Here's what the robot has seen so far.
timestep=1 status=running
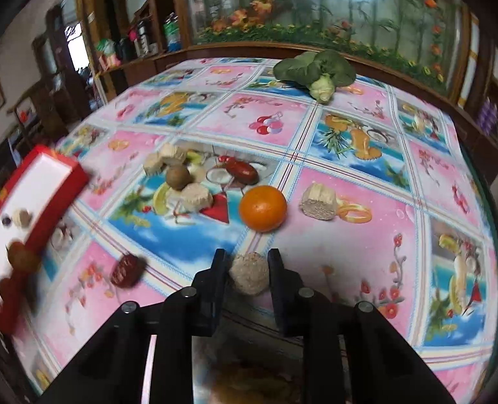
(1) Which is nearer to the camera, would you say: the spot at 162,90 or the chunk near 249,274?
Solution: The chunk near 249,274.
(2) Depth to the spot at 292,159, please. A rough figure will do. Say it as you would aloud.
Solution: Nineteen centimetres.
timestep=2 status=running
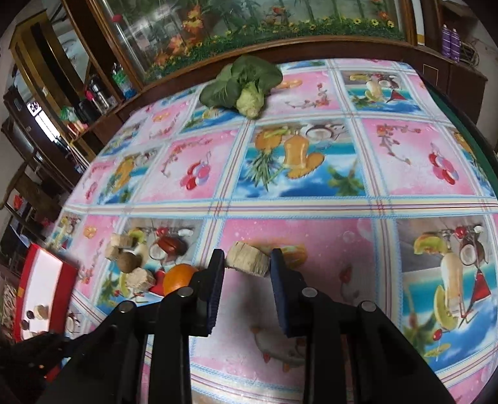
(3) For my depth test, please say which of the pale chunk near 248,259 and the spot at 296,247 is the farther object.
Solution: The spot at 296,247.
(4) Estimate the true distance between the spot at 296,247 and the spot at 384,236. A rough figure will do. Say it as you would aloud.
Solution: Seven centimetres.
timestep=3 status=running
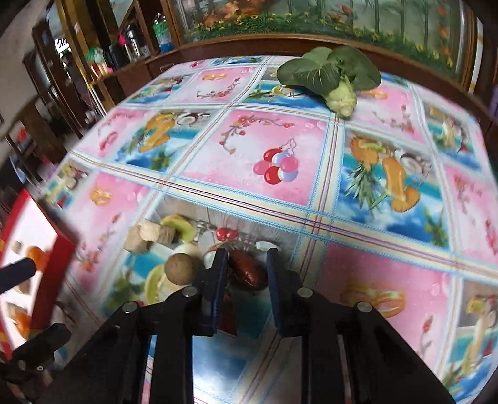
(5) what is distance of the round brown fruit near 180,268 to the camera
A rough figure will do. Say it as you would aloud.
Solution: Twelve centimetres.
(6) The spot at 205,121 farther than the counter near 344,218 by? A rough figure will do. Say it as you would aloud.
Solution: Ten centimetres.
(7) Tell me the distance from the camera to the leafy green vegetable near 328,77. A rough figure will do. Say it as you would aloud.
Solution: Nineteen centimetres.
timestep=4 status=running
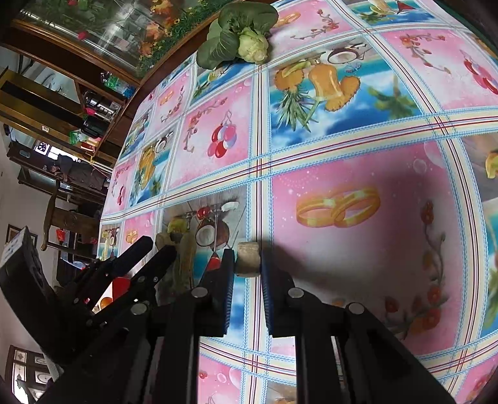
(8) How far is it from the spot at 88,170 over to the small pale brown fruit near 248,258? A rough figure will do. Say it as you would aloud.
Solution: Three hundred eighty-one centimetres.
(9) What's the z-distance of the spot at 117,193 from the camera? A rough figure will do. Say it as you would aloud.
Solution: Thirty-eight centimetres.
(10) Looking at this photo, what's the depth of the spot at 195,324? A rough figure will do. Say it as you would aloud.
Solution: Six centimetres.
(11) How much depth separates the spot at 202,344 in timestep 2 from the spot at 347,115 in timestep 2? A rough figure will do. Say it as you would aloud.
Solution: Eleven centimetres.
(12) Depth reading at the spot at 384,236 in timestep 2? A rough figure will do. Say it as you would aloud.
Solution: Twelve centimetres.
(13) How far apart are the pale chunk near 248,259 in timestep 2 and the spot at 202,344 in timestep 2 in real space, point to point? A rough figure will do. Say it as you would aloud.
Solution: Eight centimetres.
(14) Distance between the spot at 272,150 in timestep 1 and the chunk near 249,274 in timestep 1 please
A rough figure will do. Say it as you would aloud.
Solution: Thirteen centimetres.
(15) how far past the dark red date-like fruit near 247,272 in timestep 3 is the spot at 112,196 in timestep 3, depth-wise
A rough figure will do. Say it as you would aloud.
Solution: Seven centimetres.
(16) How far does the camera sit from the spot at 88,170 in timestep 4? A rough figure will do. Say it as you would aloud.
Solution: Two hundred sixty-two centimetres.
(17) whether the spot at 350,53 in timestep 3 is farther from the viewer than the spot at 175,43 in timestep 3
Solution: Nope.
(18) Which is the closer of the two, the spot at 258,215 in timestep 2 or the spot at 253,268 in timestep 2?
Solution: The spot at 253,268 in timestep 2.
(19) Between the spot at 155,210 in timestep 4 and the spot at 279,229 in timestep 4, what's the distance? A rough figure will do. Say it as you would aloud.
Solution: Eighteen centimetres.
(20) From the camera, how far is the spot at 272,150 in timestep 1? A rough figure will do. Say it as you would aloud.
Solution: Twenty centimetres.
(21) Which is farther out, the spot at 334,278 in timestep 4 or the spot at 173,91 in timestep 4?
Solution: The spot at 173,91 in timestep 4.
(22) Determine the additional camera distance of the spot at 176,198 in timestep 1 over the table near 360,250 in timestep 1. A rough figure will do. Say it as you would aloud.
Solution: Four centimetres.
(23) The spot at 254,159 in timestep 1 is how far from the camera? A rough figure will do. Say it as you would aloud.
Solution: Nineteen centimetres.
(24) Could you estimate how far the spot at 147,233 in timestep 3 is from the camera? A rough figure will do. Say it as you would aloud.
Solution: Thirteen centimetres.
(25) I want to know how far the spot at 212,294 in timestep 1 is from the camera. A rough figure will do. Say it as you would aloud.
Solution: Eight centimetres.
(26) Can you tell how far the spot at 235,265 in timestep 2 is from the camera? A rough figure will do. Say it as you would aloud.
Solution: Eleven centimetres.
